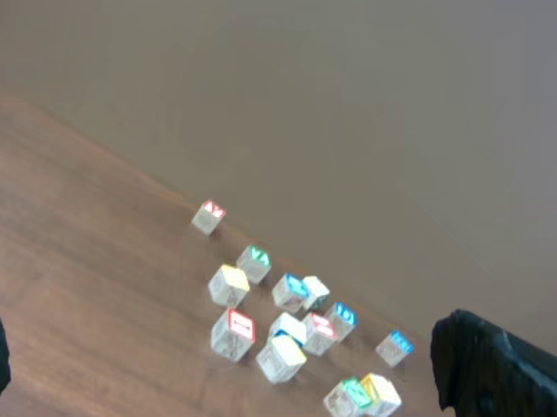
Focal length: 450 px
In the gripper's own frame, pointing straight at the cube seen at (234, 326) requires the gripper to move down.
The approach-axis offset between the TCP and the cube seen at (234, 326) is 24.2 cm.
